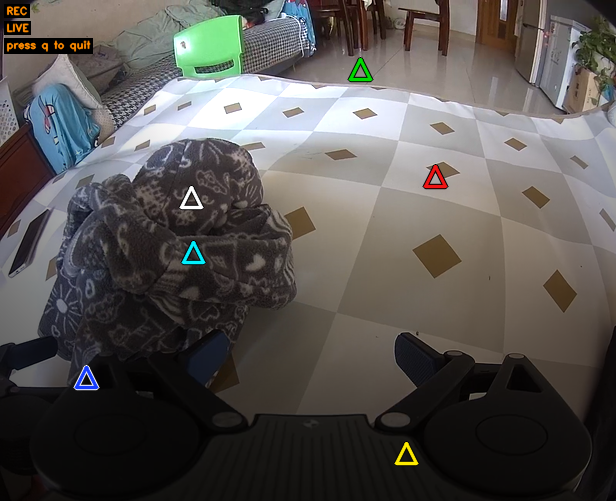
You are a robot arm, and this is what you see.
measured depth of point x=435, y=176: 383 mm
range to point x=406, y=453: 45 mm
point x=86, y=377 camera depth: 62 mm
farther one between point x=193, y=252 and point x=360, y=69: Point x=360, y=69
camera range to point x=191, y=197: 200 mm
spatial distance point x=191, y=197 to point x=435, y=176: 342 mm
